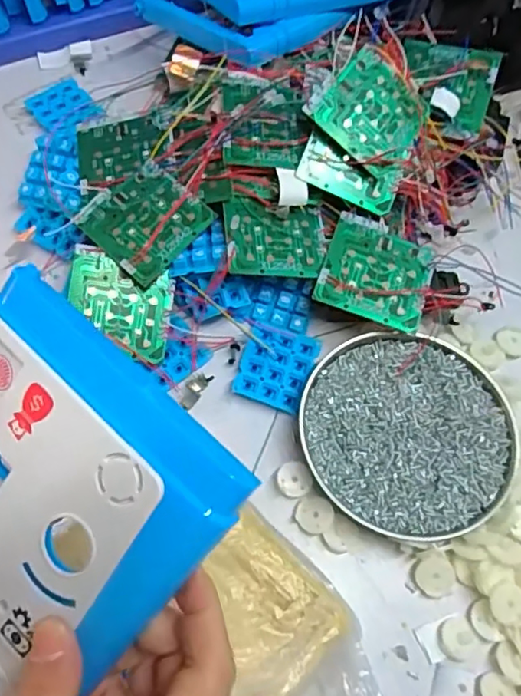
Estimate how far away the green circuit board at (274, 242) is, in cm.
39.5
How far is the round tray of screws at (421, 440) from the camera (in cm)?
37.6
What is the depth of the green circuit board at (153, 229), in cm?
39.7
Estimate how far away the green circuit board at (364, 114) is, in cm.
40.0
